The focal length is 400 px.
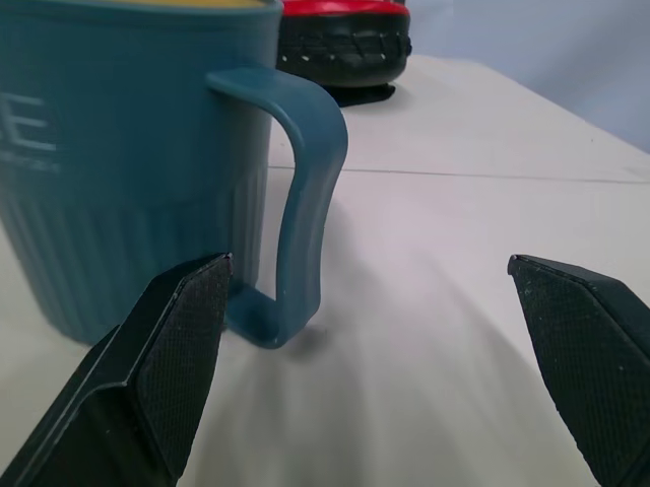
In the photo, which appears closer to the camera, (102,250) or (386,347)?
(102,250)

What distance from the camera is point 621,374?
0.063 m

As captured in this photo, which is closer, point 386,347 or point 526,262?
point 526,262

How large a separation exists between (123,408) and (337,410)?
0.252 ft

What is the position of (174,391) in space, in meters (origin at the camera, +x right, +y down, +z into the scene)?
(-0.025, 0.025, 0.068)

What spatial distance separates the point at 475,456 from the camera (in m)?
0.114

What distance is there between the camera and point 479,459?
4.44 inches

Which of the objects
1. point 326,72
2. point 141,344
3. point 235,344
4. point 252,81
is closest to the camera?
point 141,344

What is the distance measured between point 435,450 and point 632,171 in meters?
0.331

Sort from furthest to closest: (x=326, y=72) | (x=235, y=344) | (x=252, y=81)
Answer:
(x=326, y=72) → (x=235, y=344) → (x=252, y=81)

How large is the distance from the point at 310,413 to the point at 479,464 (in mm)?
50

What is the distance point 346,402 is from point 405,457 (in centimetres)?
2.2

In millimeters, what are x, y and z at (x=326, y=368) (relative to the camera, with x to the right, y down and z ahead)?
(2, 41, 132)

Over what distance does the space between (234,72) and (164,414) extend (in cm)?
6.9

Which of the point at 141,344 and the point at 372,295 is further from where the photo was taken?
the point at 372,295

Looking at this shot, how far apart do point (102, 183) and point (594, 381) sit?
0.105 meters

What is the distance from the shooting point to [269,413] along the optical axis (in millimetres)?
117

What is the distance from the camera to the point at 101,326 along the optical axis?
11.6cm

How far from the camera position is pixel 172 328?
6.7cm

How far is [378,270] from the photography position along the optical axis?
17.7 cm

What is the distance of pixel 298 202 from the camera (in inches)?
3.65

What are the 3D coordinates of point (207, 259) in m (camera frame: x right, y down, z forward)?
(-0.027, 0.004, 0.097)

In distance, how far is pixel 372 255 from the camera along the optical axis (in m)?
0.186
